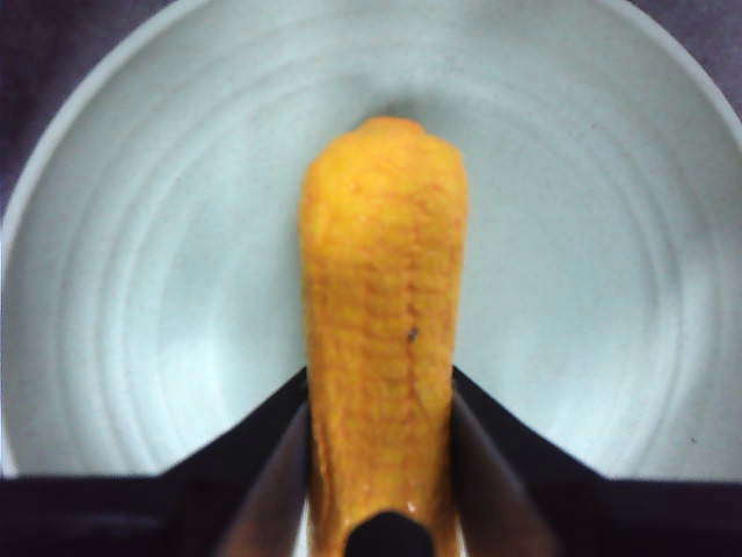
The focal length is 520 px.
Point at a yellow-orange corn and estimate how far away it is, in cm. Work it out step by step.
Pixel: (383, 214)
Endpoints: (383, 118), (383, 511)
Size in the image = 511 - 118 = 393 px
Physical size ≈ 8.3 cm
Depth = focal length · physical size / size in the image = 520 · 8.3 / 393 = 11.0 cm
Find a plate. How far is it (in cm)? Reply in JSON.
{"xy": [153, 301], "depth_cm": 14.2}
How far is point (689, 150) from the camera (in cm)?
13.9
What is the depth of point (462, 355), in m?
0.159
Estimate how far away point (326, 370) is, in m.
0.104
